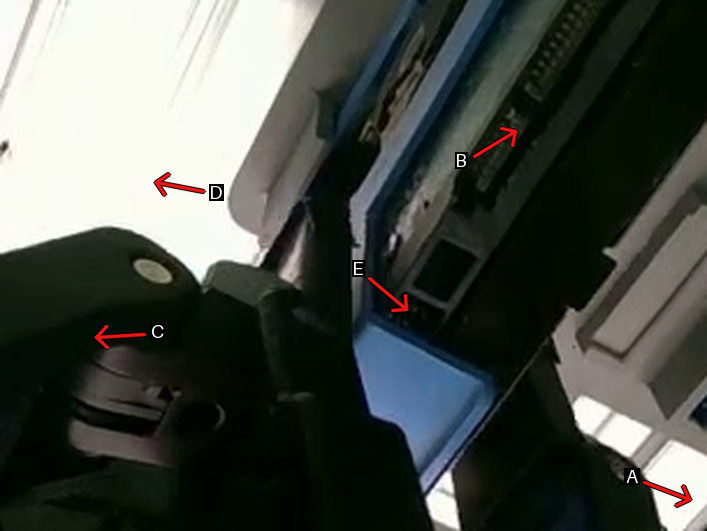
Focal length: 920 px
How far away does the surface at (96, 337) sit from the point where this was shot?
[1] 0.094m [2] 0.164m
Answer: [1] 0.094m
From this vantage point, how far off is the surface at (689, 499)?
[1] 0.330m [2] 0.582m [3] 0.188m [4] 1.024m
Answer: [1] 0.330m
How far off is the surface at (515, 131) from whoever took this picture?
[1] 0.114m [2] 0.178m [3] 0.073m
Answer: [1] 0.114m
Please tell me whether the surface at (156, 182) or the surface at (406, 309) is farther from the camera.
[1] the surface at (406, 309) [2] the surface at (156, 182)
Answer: [2] the surface at (156, 182)
